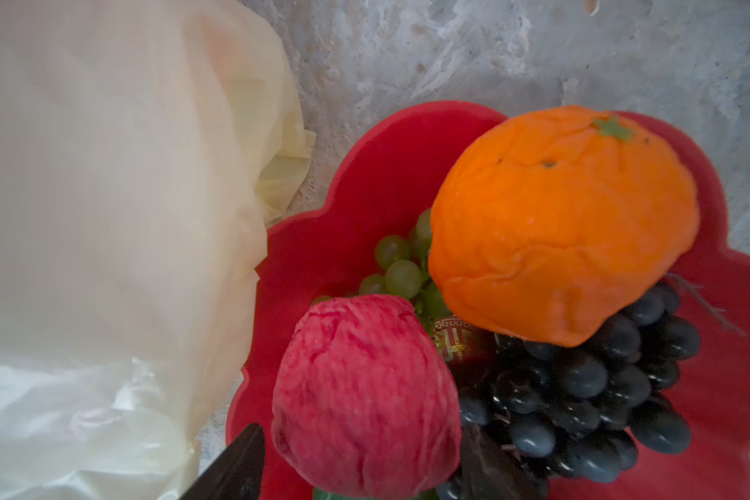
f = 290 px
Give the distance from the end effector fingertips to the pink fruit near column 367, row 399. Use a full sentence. Distance from the claw tips to the pink fruit near column 367, row 399 is estimated at 1.6 centimeters.
